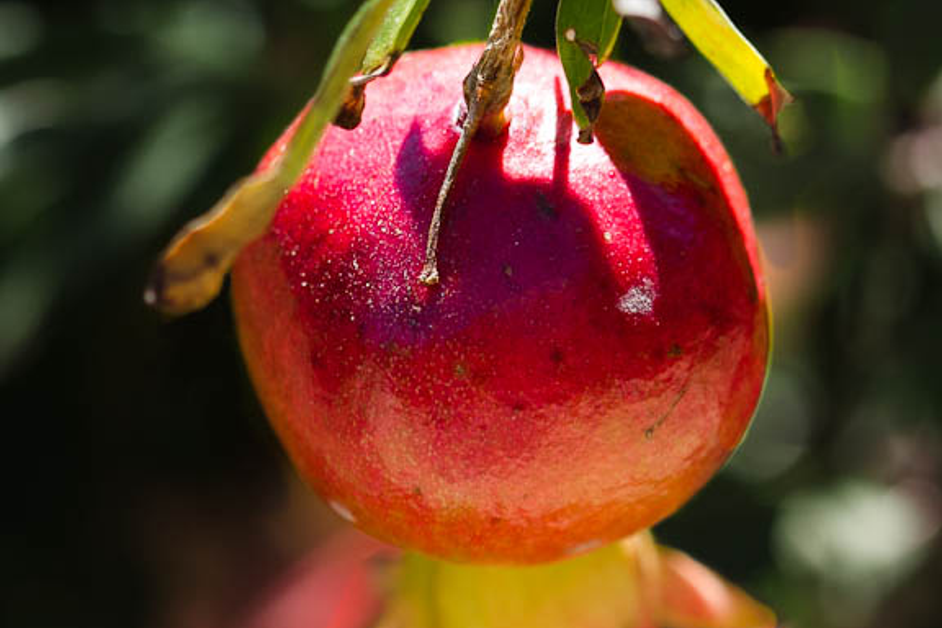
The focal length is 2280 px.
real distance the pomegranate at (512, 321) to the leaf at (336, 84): 1.8 in.
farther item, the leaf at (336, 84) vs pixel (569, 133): Pixel (569, 133).
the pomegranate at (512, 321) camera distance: 11.7 in.
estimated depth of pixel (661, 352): 12.0 in.
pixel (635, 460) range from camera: 12.1 in.
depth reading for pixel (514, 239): 11.7 in.
